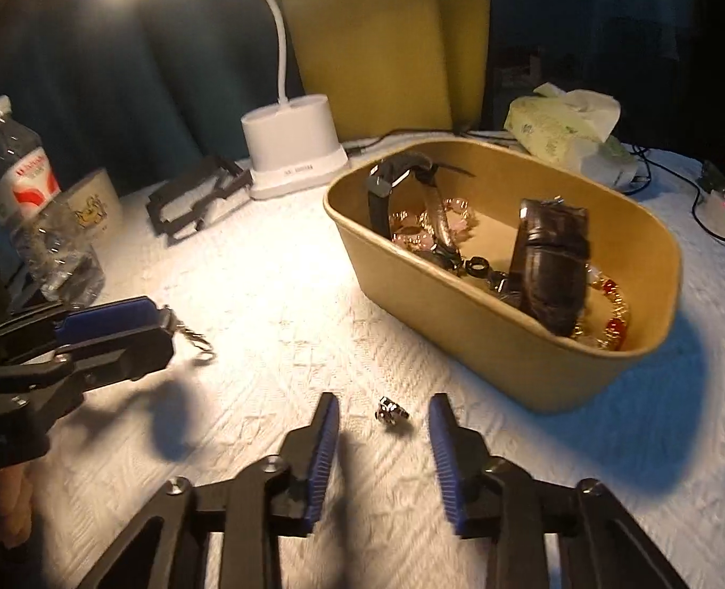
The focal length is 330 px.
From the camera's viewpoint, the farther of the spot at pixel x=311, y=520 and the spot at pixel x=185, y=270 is the spot at pixel x=185, y=270.
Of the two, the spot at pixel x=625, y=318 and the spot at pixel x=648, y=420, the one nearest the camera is the spot at pixel x=648, y=420.
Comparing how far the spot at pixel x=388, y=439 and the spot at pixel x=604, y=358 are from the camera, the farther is the spot at pixel x=388, y=439.
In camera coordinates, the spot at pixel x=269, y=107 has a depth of 29.5 cm.
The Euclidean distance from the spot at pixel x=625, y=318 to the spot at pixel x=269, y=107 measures 35.3 cm.
